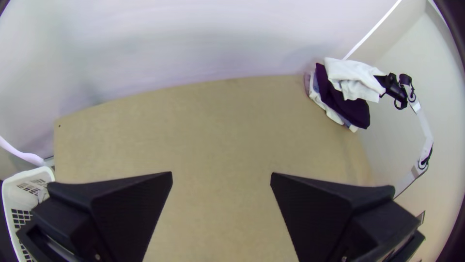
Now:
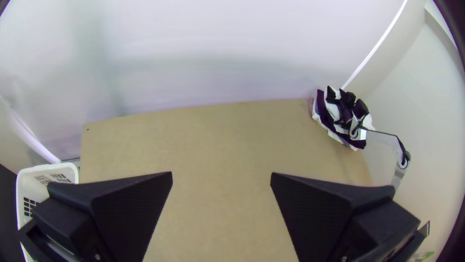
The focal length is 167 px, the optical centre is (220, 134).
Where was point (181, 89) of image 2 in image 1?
[160, 67]
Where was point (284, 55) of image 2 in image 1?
[279, 27]
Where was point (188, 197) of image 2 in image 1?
[173, 197]
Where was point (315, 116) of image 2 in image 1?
[312, 95]
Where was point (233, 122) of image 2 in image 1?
[222, 103]
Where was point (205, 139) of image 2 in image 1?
[189, 126]
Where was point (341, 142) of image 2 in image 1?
[340, 123]
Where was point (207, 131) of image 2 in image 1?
[191, 115]
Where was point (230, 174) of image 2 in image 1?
[221, 166]
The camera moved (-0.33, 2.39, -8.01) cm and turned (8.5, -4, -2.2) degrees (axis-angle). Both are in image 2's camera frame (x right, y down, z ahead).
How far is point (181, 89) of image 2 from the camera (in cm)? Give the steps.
In image 1: (160, 67)
Lens distortion: too large to triangulate
Estimated depth ≈ 59.5 cm
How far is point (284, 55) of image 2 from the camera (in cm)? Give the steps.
In image 1: (279, 27)
Lens distortion: too large to triangulate
Estimated depth ≈ 58.8 cm
